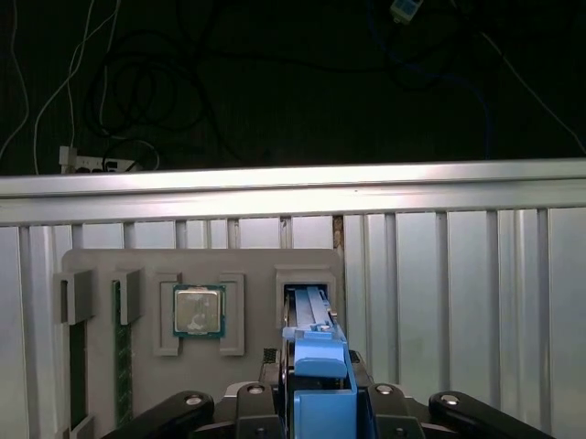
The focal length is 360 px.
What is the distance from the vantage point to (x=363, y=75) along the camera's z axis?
1.097m

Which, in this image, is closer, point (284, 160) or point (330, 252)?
point (330, 252)

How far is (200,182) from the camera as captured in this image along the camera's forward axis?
274 mm

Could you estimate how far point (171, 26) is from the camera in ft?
3.577

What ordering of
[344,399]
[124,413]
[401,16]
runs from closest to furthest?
[344,399] < [124,413] < [401,16]

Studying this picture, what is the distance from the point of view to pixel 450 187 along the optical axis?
278 millimetres

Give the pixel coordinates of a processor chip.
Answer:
[199,312]

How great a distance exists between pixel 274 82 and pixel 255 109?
99mm

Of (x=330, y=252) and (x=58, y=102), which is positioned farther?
(x=58, y=102)

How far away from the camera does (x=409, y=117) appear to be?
1103mm

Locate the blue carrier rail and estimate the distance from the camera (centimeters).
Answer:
(320, 367), 12.2 centimeters

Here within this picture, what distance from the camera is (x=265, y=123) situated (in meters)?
1.098

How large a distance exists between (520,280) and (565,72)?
1.175m

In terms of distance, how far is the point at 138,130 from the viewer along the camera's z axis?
1.101 m

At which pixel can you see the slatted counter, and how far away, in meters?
(439, 275), 0.280 meters

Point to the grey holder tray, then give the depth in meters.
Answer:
(257, 265), 0.269 meters

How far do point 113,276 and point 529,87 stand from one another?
50.98 inches

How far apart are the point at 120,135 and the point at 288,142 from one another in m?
0.517

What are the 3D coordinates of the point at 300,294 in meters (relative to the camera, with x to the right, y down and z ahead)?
(0.005, 0.043, 0.223)

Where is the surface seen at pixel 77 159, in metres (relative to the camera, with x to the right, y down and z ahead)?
(-0.652, -0.196, 1.086)

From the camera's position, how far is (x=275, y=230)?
277 mm
